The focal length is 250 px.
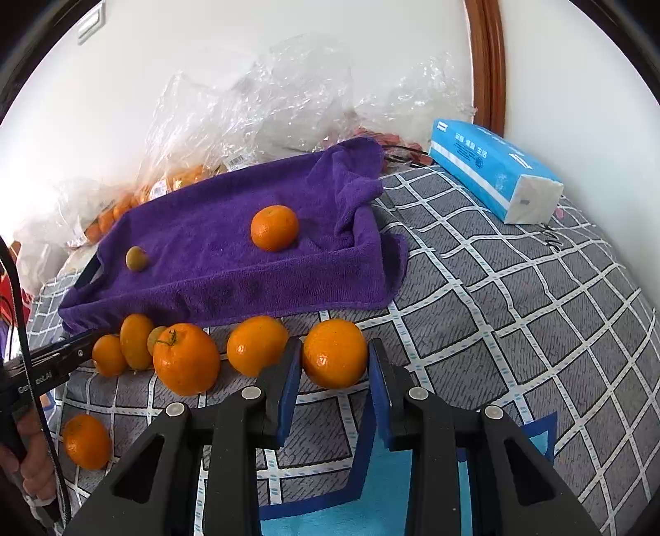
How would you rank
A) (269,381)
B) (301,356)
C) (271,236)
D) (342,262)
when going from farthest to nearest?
(271,236)
(342,262)
(301,356)
(269,381)

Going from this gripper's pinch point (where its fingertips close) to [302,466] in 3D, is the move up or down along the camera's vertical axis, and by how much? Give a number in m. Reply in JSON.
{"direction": "down", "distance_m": 0.051}

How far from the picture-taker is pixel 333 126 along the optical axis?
29.8cm

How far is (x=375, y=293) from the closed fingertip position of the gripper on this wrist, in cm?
4.3

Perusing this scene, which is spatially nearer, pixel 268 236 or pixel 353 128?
pixel 268 236

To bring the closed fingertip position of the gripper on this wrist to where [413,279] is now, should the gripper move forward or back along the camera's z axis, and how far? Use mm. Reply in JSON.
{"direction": "forward", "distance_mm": 32}

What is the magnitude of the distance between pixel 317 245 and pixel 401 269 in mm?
68

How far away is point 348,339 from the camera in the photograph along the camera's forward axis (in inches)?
4.16

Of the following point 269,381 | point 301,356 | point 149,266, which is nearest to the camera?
point 269,381

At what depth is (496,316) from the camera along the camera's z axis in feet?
0.432

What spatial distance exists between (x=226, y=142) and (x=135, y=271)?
0.724 ft

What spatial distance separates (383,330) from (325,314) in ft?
0.123

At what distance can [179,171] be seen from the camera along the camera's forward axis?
33.7 centimetres

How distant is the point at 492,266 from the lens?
0.154 m

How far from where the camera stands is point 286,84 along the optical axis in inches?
9.14

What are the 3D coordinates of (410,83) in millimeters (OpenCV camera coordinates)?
(126, -330, 316)

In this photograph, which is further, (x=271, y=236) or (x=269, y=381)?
(x=271, y=236)

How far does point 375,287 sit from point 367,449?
9.1 cm

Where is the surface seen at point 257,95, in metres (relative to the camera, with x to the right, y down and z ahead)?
(-0.104, -0.249, 0.261)

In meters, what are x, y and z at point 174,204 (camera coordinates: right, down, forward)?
(-0.220, -0.105, 0.287)

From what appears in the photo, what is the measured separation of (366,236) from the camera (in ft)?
0.504

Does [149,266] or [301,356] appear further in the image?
[149,266]

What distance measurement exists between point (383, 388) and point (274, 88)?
0.331 metres

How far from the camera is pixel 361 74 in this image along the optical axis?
34.5 centimetres

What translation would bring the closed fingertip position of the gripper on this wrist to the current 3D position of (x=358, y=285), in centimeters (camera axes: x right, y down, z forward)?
(1.3, -3.4, 2.0)

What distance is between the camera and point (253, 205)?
0.878 feet

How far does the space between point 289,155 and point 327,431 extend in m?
0.342
